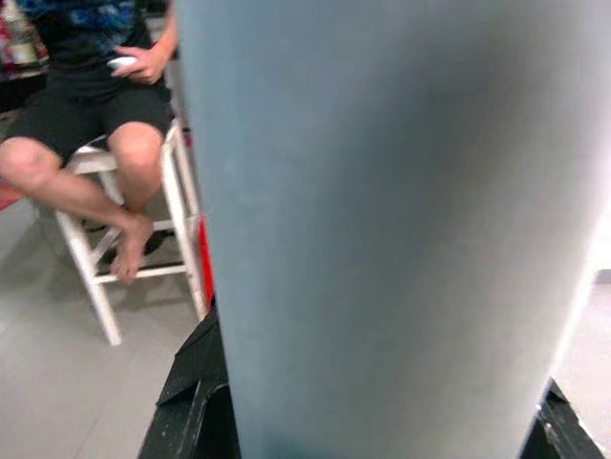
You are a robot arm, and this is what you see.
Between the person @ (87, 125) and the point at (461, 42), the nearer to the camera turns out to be the point at (461, 42).
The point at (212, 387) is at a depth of 6 centimetres.
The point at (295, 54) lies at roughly 5 centimetres from the camera.
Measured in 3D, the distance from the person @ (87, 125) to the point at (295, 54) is 110 centimetres.
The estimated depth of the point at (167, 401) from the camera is 7 centimetres.
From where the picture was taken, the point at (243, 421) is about 6 centimetres away.
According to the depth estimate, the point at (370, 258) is 5 centimetres from the camera.
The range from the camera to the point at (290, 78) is 5 centimetres.
